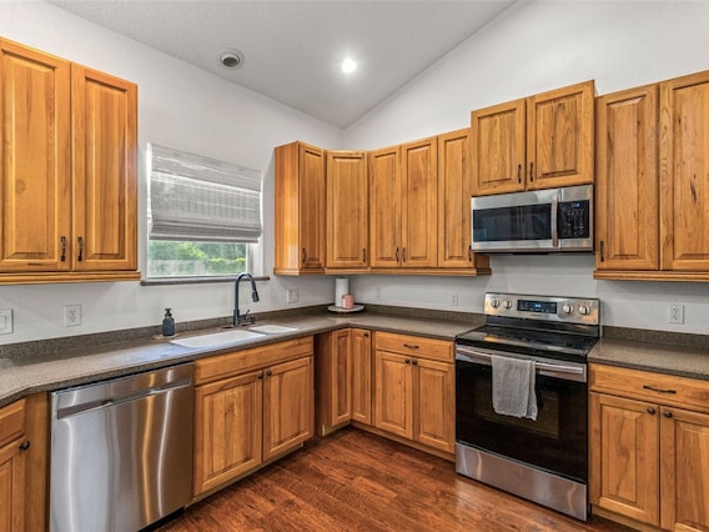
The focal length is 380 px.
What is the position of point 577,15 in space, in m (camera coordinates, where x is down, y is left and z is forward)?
(-1.80, -1.61, 2.68)

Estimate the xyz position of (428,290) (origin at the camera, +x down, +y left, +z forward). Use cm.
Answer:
(22, -68, 343)

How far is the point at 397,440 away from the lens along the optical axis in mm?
3002

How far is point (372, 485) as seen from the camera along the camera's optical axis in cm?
247

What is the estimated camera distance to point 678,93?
206 centimetres

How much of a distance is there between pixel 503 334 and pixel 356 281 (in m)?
1.70

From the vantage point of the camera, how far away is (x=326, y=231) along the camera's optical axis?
3.42 metres

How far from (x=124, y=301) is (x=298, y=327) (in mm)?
1175

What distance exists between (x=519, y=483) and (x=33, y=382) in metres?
2.60

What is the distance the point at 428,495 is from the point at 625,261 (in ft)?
6.15

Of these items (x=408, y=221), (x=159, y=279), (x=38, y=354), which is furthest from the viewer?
(x=408, y=221)

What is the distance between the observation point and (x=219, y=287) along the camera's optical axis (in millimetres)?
3005

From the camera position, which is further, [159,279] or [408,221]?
[408,221]

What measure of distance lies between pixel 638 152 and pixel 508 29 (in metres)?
1.52

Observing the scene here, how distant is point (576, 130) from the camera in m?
2.34

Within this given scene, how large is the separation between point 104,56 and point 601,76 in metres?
3.26

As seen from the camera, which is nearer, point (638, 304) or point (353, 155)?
point (638, 304)

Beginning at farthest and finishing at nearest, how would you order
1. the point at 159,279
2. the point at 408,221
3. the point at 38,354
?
the point at 408,221, the point at 159,279, the point at 38,354

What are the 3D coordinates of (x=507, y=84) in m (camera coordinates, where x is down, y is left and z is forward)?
(-1.46, -1.23, 3.00)

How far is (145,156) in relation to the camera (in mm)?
2584

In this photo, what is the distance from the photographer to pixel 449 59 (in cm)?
328

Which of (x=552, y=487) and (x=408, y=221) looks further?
(x=408, y=221)

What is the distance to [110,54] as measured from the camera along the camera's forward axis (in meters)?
2.39
